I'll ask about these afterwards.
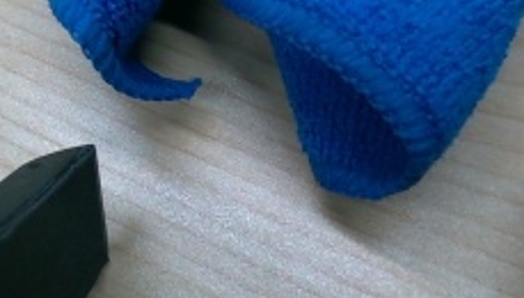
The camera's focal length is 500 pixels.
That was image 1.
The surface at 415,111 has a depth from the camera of 74 mm.
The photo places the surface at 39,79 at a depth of 120 mm.
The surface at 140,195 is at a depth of 106 mm.
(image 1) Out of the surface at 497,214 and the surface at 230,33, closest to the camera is the surface at 497,214.
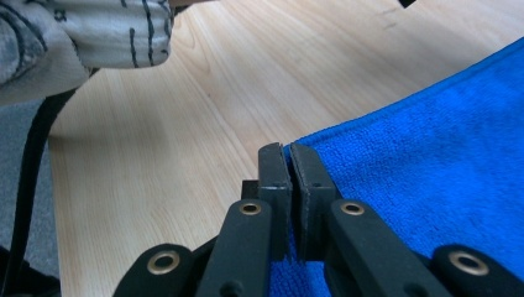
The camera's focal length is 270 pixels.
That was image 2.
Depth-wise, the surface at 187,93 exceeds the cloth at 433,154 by 51 mm.
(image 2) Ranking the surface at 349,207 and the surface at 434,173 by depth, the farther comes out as the surface at 434,173.
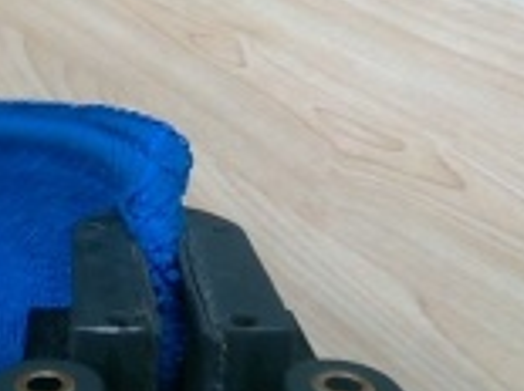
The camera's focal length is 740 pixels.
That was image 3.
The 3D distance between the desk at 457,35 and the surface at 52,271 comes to 263 mm.
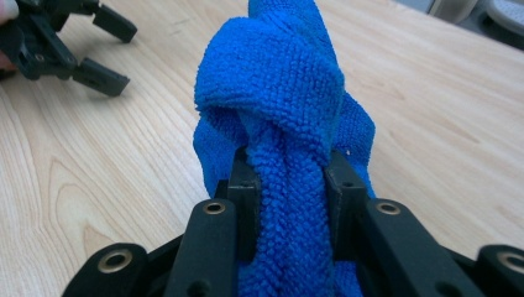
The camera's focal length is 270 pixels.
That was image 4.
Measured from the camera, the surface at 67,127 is 231 mm away.
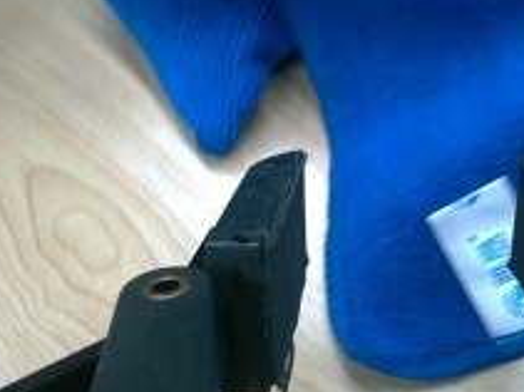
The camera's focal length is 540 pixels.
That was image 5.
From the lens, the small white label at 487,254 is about 121 mm away.
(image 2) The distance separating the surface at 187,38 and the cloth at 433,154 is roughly 229 mm.
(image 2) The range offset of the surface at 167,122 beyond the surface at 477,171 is 38 mm.
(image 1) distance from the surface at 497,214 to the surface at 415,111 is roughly 40 mm
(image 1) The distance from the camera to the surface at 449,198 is 101 mm.
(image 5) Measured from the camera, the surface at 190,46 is 171 mm away.
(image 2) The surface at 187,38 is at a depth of 258 mm.
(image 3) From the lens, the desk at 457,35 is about 332 mm away.
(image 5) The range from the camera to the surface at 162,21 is 175 mm.
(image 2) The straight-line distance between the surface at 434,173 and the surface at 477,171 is 27 mm.
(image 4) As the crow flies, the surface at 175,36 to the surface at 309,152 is 300 mm.
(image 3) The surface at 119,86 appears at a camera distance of 300 mm.
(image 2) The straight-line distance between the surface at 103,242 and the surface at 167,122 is 89 mm.
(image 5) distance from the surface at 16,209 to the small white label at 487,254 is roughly 132 mm
